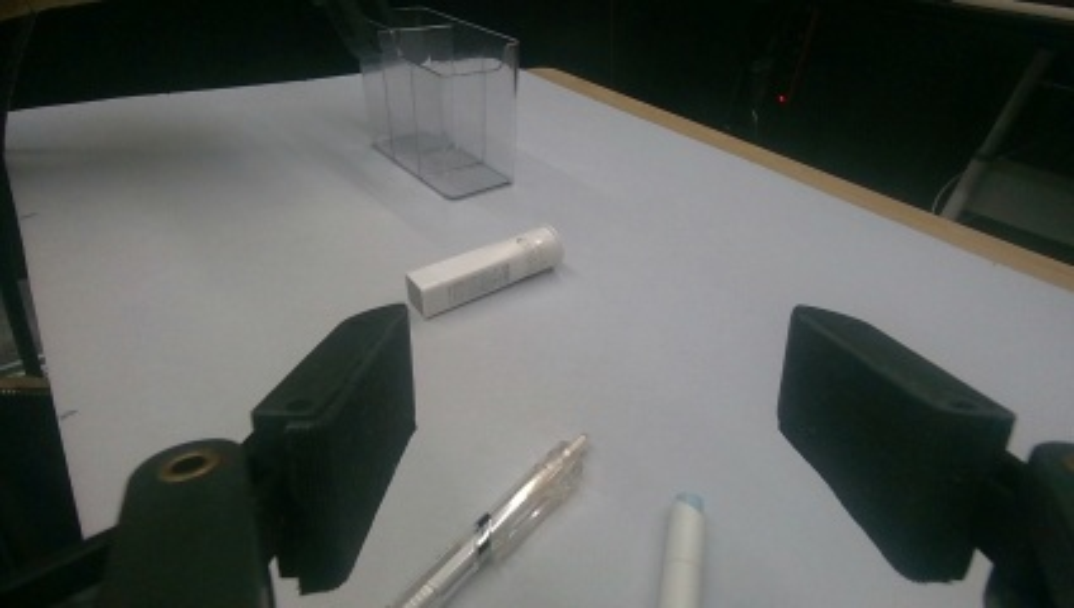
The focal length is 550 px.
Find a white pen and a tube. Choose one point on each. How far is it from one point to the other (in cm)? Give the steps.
White pen: pixel (682, 548), depth: about 18.1 cm
Tube: pixel (485, 269), depth: about 29.3 cm
Difference in the image plane: about 12.5 cm
Depth difference = 29.3 - 18.1 = 11.2 cm
Straight-line distance = sqrt(difference in the image plane^2 + depth difference^2) = sqrt(12.5^2 + 11.2^2) = 16.8 cm
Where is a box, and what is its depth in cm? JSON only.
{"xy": [444, 107], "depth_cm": 35.7}
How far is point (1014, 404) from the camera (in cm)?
26.6
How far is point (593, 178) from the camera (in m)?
0.444
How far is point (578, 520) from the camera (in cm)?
20.0
